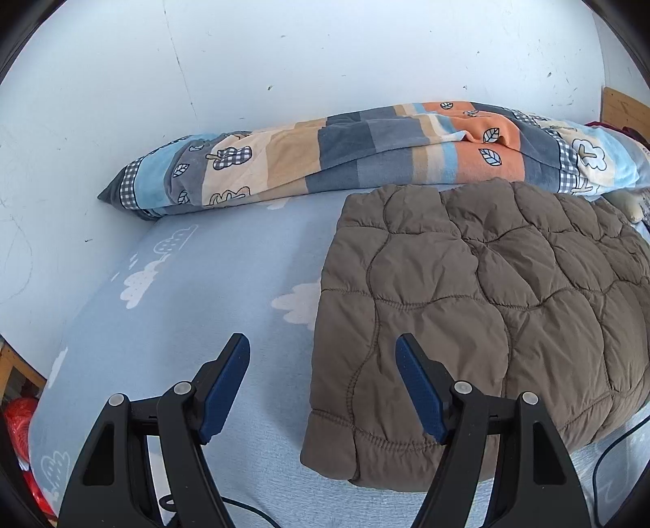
Input: How far does the camera sit from the spot at pixel (192, 363)?
Output: approximately 26.7 cm
Input: How far does the camera sit from the patchwork duvet @ (365, 150)?
Output: approximately 45.2 cm
Input: How far does the camera sit from the blue cloud-print sheet @ (211, 284)?
Output: approximately 37.5 cm
Input: How far does the camera sit from the spot at pixel (533, 301)?
Output: approximately 14.2 cm
Input: How far does the camera sit from the brown quilted jacket @ (466, 308)?
Output: approximately 15.5 cm
Input: How far does the camera sit from the spot at pixel (270, 447)?
Output: approximately 18.4 cm
Input: Find the depth of the spot at pixel (305, 171).
Output: approximately 48.9 cm
